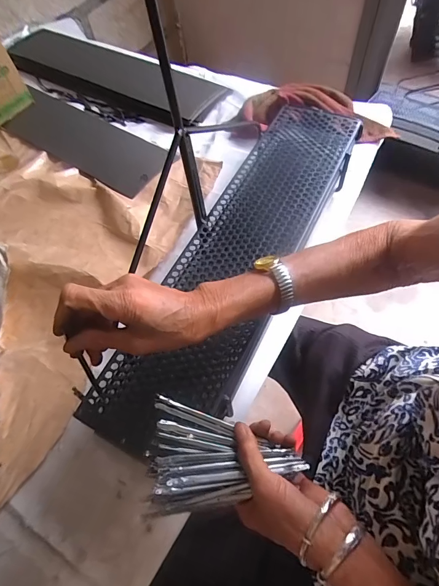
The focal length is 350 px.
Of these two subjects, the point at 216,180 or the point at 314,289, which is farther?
the point at 216,180

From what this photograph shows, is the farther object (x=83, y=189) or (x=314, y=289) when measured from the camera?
(x=83, y=189)

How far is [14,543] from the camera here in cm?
40.8

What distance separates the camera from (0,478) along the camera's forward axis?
0.439 meters

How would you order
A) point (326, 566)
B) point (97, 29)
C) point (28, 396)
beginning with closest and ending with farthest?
point (326, 566) → point (28, 396) → point (97, 29)

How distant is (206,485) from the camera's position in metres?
0.319

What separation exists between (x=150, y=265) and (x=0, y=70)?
0.595 m

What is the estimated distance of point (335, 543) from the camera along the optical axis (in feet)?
0.900

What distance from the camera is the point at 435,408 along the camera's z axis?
0.291m

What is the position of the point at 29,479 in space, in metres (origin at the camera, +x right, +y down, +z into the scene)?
(-0.238, 0.233, 0.440)

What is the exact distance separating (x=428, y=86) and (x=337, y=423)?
1568mm

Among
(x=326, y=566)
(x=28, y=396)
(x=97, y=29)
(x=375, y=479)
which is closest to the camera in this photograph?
(x=326, y=566)

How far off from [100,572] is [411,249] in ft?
1.563

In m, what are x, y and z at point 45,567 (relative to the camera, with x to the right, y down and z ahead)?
(-0.196, 0.308, 0.395)

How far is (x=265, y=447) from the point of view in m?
0.356

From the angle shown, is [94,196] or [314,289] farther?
[94,196]

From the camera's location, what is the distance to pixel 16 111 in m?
0.825

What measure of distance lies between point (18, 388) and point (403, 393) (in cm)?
51.7

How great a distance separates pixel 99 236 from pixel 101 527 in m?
0.441

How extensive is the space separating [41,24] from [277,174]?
3.358 feet

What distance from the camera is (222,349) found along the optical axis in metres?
0.430

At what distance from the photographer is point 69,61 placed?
0.944m

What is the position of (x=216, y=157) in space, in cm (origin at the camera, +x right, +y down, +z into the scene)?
(-0.7, -27.9, 72.8)
